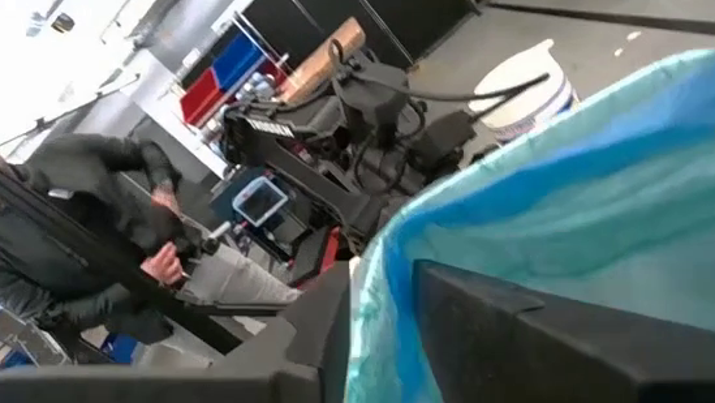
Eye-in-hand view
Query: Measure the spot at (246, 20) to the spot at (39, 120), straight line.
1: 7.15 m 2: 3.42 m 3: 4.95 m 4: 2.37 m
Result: 4
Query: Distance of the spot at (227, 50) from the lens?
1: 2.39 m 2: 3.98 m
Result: 2
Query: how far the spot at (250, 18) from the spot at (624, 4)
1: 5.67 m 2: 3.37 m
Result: 2
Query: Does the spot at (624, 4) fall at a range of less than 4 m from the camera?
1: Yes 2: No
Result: 1
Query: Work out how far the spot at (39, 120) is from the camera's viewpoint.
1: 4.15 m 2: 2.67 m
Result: 1
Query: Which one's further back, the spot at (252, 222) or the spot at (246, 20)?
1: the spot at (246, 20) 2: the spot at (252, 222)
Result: 1
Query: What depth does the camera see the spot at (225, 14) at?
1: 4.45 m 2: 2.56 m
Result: 1
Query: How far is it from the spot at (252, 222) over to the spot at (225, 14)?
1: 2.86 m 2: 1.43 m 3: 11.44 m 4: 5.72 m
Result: 1
